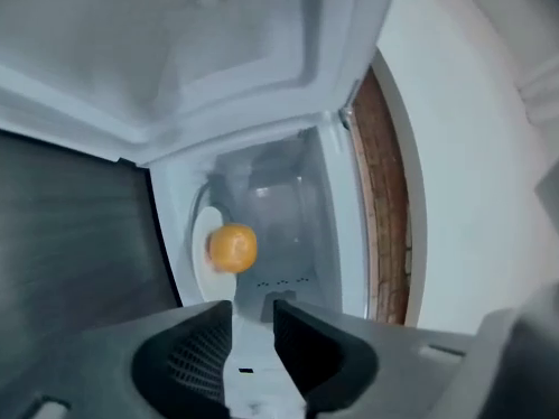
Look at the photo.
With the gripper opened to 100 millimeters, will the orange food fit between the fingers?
Yes.

